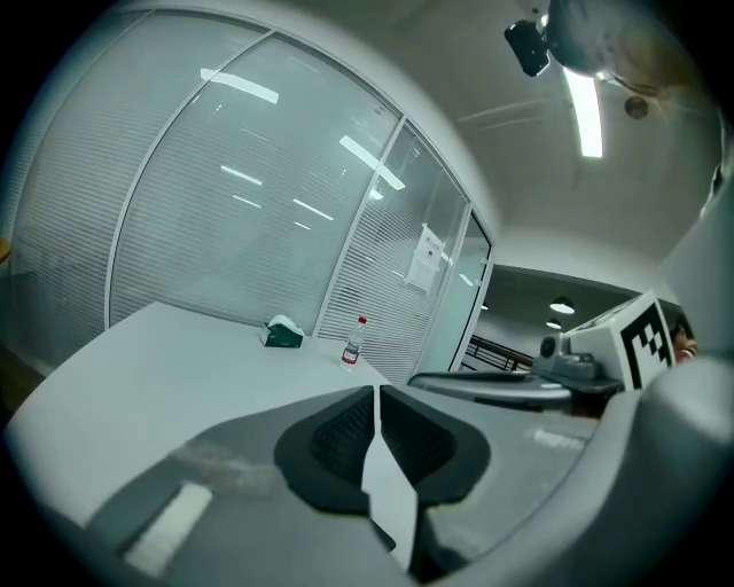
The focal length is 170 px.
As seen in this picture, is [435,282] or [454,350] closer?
[435,282]

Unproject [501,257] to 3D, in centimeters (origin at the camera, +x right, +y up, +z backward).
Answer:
(183.6, 52.5, -202.3)

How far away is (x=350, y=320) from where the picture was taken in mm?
1024

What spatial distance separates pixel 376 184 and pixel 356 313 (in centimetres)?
79.0

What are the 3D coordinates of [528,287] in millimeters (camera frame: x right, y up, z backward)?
(4529, 229, -3898)

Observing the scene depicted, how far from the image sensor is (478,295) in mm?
2068

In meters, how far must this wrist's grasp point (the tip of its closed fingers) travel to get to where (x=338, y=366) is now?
0.623

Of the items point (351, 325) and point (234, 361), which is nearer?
point (234, 361)

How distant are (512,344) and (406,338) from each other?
15.177ft

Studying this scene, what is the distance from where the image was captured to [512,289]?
428.4 cm

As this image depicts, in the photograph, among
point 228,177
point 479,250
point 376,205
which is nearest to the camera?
point 228,177

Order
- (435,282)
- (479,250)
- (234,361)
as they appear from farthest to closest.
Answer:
1. (479,250)
2. (435,282)
3. (234,361)

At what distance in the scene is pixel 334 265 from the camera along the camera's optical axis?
899mm

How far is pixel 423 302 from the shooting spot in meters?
1.397

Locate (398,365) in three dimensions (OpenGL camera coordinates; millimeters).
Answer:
(250, -595, -1396)

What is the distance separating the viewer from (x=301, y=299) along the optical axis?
32.97 inches

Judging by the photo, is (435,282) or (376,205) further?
(435,282)

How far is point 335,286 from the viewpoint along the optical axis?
0.923 metres

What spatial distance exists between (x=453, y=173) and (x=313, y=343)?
172.6 centimetres

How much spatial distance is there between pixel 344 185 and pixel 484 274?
2.117 meters

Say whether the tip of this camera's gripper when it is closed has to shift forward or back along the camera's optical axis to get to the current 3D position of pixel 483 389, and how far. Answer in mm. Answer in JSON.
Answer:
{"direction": "back", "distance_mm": 23}

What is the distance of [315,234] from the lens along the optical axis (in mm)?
807

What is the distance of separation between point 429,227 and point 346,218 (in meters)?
0.705

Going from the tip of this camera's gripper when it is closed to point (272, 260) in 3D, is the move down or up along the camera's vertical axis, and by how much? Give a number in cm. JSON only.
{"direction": "up", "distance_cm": 21.1}

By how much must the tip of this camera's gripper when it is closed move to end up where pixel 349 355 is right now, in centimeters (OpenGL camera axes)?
(-8.5, -18.3, -53.7)

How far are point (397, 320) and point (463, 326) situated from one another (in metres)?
1.278

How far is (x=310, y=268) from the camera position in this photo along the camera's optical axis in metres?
0.832
